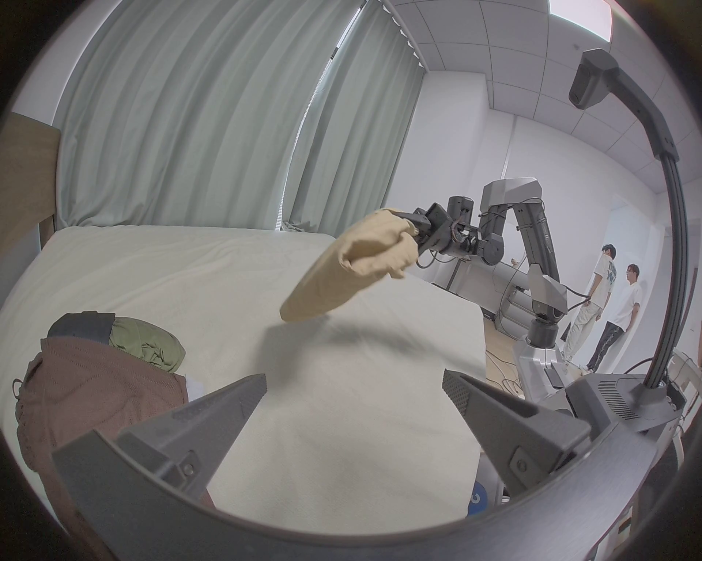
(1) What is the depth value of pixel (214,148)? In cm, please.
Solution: 78.1 cm.
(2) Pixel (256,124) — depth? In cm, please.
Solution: 87.1 cm.
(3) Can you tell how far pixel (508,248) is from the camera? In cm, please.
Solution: 200.1 cm.
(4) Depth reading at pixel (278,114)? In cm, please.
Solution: 92.5 cm.
